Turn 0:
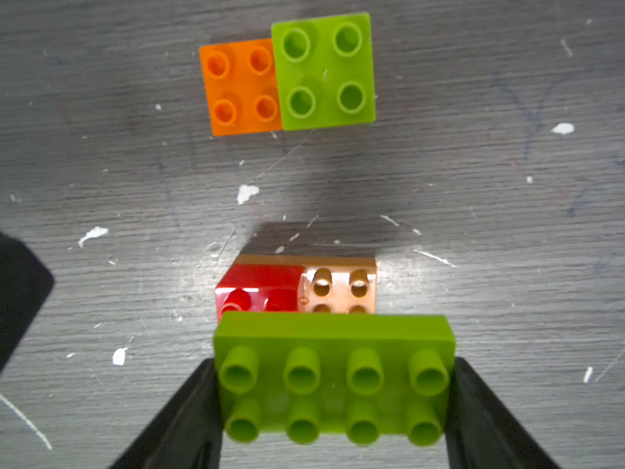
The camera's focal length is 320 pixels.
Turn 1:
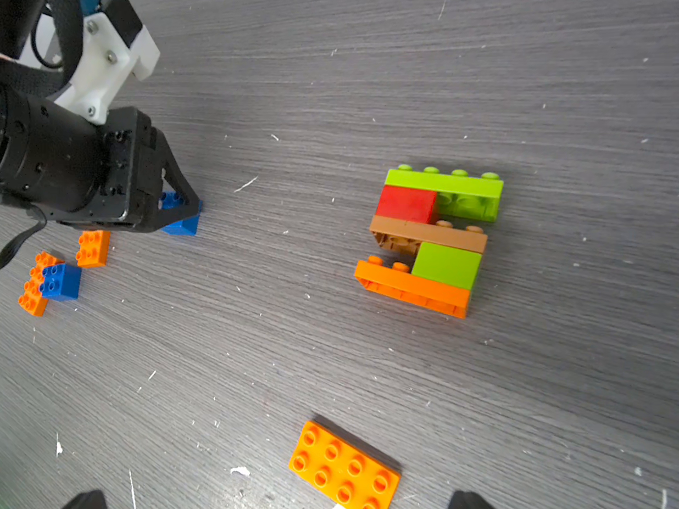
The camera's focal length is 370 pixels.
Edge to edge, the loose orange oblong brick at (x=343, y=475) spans 3.4 centimeters.
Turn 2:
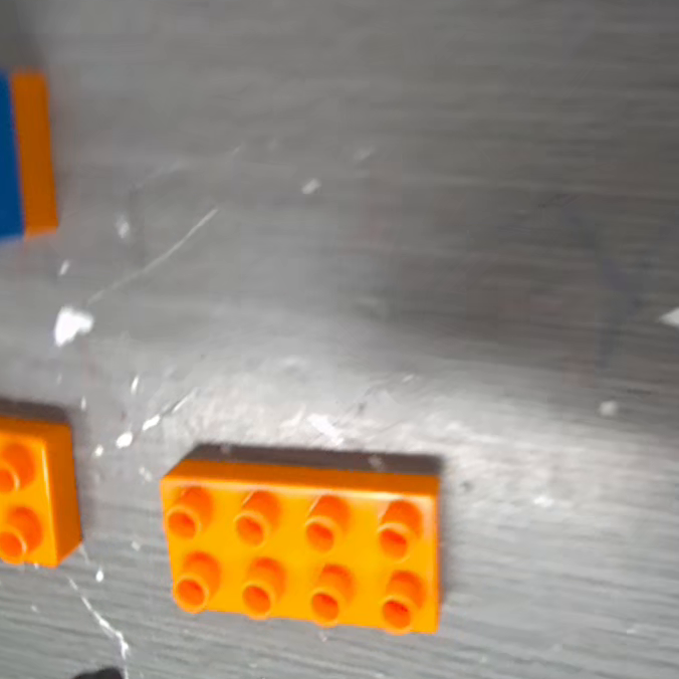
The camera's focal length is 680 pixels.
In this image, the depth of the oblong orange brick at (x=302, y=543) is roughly 14.5 centimeters.
